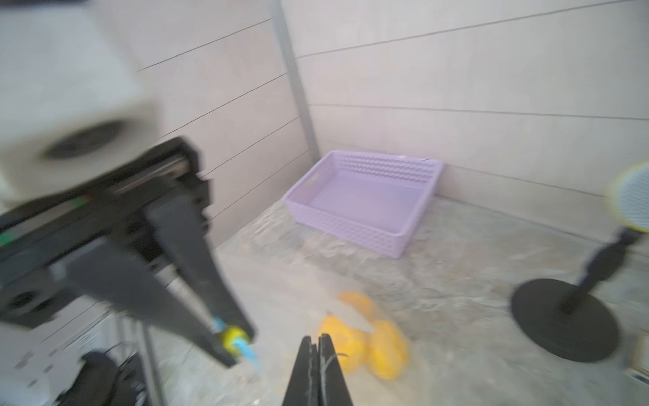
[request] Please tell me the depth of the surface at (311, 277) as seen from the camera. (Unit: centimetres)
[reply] 52.5
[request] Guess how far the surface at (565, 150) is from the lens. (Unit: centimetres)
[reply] 37.7
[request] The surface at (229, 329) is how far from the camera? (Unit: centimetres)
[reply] 13.1
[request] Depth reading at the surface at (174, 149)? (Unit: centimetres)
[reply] 12.7
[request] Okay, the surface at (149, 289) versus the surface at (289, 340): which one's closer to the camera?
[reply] surface at (149, 289)
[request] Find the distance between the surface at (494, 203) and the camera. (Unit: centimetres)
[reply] 50.5
